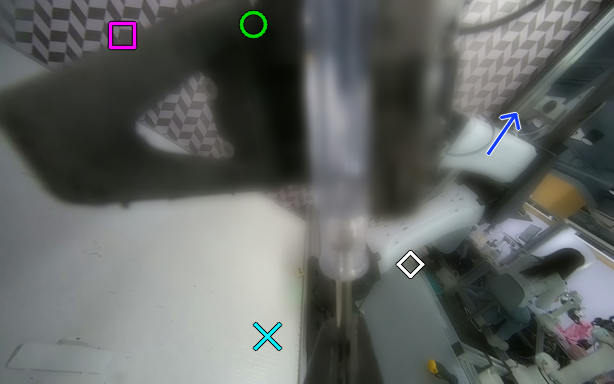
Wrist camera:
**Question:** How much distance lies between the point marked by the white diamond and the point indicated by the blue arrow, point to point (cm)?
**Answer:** 53 centimetres

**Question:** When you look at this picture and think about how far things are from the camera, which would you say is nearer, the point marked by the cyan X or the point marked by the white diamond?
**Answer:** The point marked by the cyan X

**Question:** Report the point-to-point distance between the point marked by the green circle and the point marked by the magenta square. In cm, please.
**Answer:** 53 centimetres

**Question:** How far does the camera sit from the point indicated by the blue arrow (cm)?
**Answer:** 52 centimetres

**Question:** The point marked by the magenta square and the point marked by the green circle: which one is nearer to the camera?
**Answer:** The point marked by the green circle

